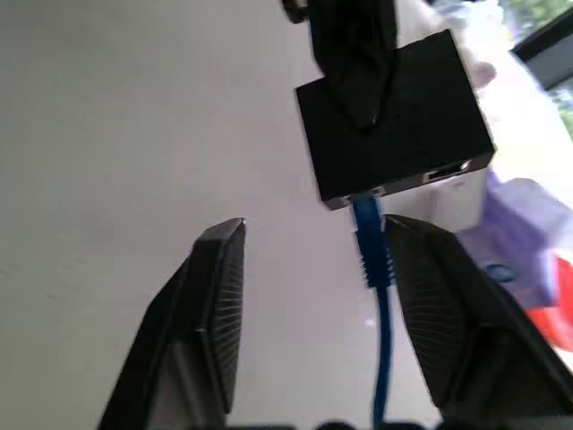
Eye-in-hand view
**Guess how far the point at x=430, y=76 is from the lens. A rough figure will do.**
Maybe 13 cm.

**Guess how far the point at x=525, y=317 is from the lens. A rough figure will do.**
Maybe 6 cm.

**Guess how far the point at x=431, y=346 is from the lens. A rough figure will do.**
Maybe 7 cm.

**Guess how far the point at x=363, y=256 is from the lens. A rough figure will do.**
Maybe 11 cm.

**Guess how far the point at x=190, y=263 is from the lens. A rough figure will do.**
Maybe 7 cm.

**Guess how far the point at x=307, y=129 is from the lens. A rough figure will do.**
Maybe 14 cm.

